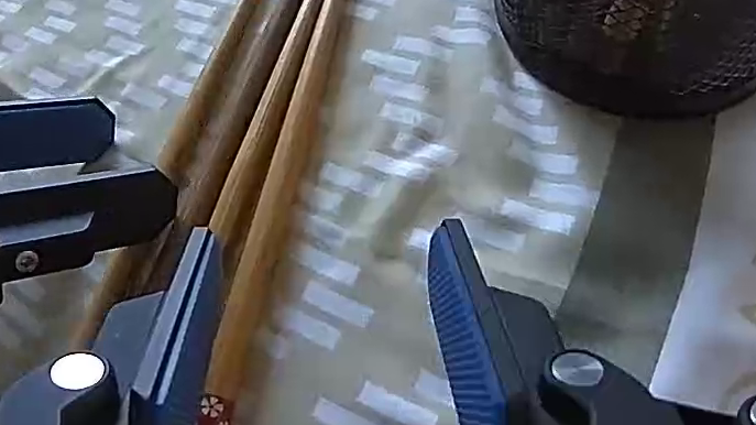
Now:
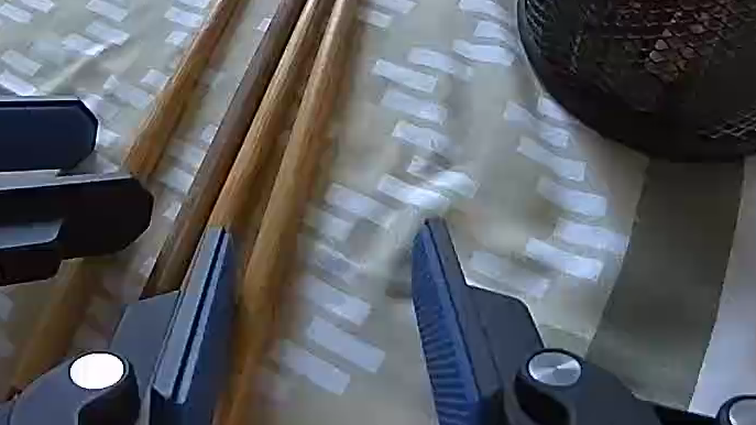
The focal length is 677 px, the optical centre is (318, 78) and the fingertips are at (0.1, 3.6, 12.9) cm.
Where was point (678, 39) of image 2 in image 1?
[627, 2]
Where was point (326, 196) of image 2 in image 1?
[320, 173]
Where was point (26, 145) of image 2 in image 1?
[50, 143]
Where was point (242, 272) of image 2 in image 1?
[245, 245]
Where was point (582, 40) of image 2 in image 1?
[544, 13]
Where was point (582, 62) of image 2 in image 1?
[548, 34]
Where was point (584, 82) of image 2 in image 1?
[553, 52]
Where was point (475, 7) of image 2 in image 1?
out of view
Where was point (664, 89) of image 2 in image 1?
[627, 52]
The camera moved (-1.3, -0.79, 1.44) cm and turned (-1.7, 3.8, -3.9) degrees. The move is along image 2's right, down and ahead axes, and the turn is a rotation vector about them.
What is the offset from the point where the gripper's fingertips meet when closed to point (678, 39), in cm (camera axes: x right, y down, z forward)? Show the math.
Same point in image 1: (627, 2)
Lens distortion: too large to triangulate
Depth by eye ≈ 11.3 cm
Right of the camera ≈ 6.7 cm
Down from the camera ≈ -0.7 cm
Offset = (right, down, depth) - fingertips = (6.7, -0.7, 11.3) - (0.1, 3.6, 12.9) = (6.6, -4.3, -1.6) cm
Between the fingers? no
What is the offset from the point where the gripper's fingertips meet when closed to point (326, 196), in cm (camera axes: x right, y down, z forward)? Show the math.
Same point in image 1: (320, 173)
Lens distortion: small
Without the rotation = (320, 173) rotated by (1.7, -3.8, 3.9) degrees = (269, 151)
Parallax in x = 269 - 326 = -57 px
Pixels from centre = 269 - 318 = -49 px
Depth = (focal length · move right - pixels from centre · move ahead) / parallax = (677 · (-1.3) - (-49) · 1.44) / (-57) = (-880.1 - (-70.56)) / (-57) = -809.54 / (-57) = 14.2 cm
Right of the camera = (x - centre x) · depth / focal length = (326 - 318) · 14.2 / 677 = 0.2 cm
Down from the camera = (y - centre y) · depth / focal length = (196 - 78) · 14.2 / 677 = 2.5 cm
Offset = (right, down, depth) - fingertips = (0.2, 2.5, 14.2) - (0.1, 3.6, 12.9) = (0.1, -1.1, 1.3) cm
Between the fingers? no
